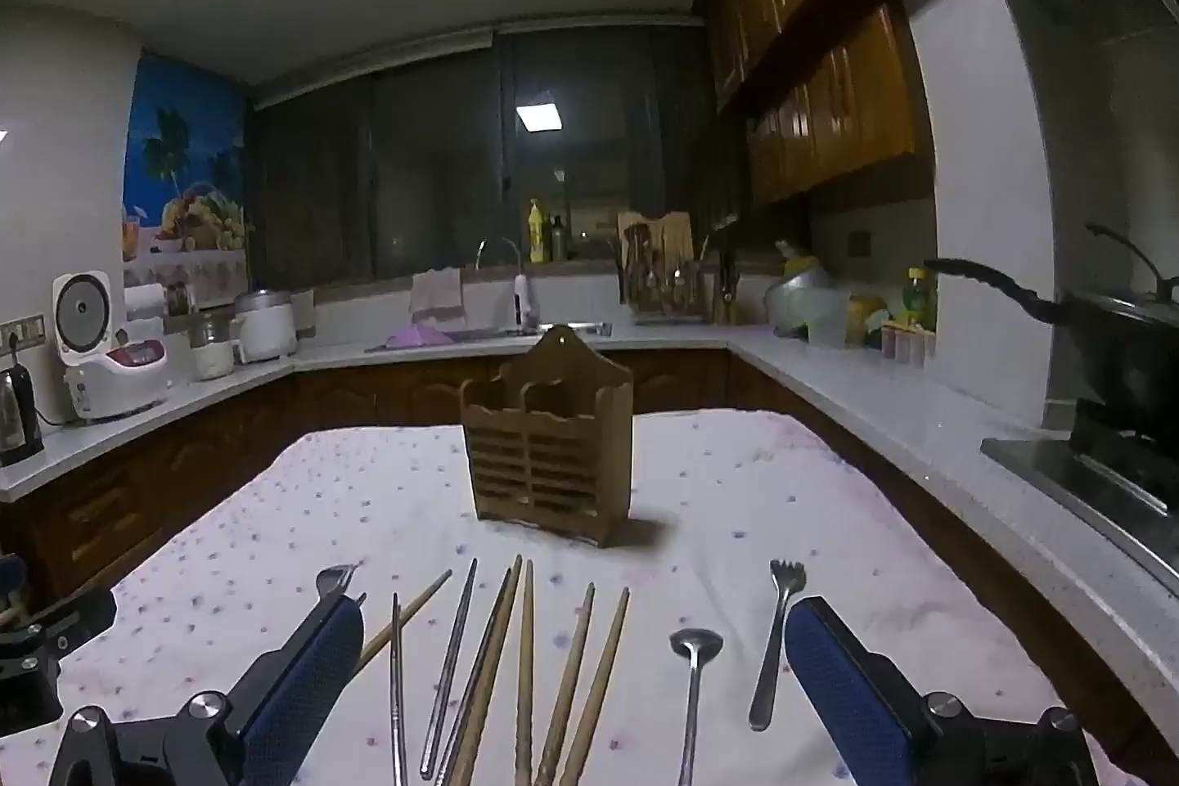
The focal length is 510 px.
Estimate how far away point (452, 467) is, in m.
0.635
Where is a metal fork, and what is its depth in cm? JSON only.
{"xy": [791, 578], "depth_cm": 35.7}
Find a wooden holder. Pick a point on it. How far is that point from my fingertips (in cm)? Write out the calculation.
Where the fingertips would meet: at (576, 590), depth ~ 12.9 cm
Wooden holder: at (546, 431), depth ~ 42.9 cm
Ahead = object depth - fingertip depth = 42.9 - 12.9 = 30.0 cm
Right of the fingertips ~ -2.3 cm
Down from the fingertips ~ -5.4 cm
Total distance = sqrt(ahead**2 + right**2 + down**2) = sqrt(30.0**2 + (-2.3)**2 + (-5.4)**2) = 30.6 cm
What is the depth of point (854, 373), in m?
0.870
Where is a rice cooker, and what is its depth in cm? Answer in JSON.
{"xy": [264, 316], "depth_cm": 162.3}
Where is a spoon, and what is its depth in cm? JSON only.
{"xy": [700, 645], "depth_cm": 30.0}
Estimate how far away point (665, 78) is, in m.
1.746
